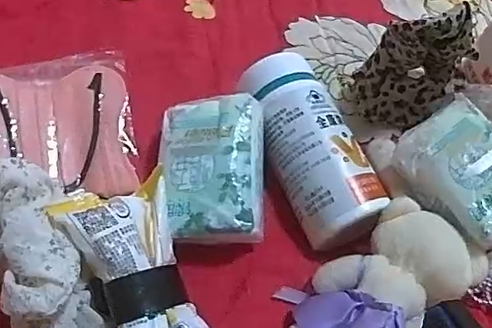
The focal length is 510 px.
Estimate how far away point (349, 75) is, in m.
0.336
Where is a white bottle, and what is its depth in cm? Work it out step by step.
Pixel: (309, 152)
Opposite edges: (258, 61), (359, 237)
Size in pixels = √((359 - 258)² + (237 - 61)²) = 203 px
Actual size ≈ 11.4 cm
Depth = focal length · actual size / size in pixels = 510 · 11.4 / 203 = 28.6 cm
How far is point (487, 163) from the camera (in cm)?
23.5
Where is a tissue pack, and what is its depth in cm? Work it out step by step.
Pixel: (210, 168)
Opposite edges: (210, 98), (213, 245)
Size in pixels = √((213 - 210)² + (245 - 98)²) = 147 px
Actual size ≈ 7.8 cm
Depth = focal length · actual size / size in pixels = 510 · 7.8 / 147 = 27.1 cm
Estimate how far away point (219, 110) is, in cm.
27.0
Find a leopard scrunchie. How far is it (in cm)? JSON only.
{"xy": [421, 68], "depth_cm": 29.3}
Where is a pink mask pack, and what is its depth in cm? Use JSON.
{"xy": [48, 127], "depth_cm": 26.7}
